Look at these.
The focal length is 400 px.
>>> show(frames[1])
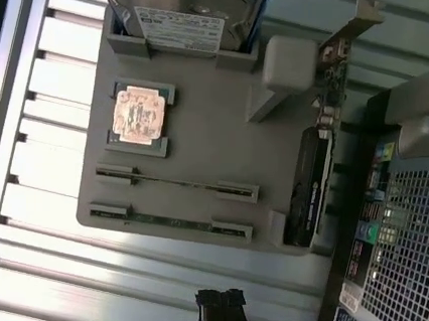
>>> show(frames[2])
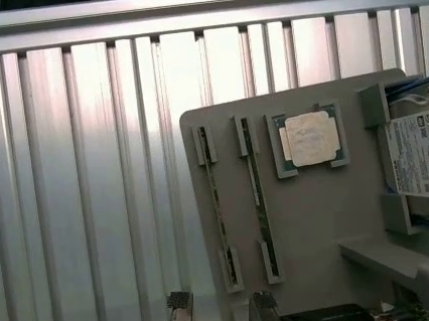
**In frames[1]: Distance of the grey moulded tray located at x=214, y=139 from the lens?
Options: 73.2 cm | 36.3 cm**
36.3 cm

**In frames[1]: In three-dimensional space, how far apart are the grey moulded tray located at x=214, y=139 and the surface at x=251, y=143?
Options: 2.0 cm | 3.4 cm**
3.4 cm

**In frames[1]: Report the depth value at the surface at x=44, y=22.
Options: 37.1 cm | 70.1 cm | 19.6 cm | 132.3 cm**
37.1 cm

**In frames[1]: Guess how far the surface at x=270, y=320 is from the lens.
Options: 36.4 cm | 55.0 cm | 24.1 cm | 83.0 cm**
36.4 cm

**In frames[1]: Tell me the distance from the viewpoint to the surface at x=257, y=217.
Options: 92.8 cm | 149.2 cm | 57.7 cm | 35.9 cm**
35.9 cm

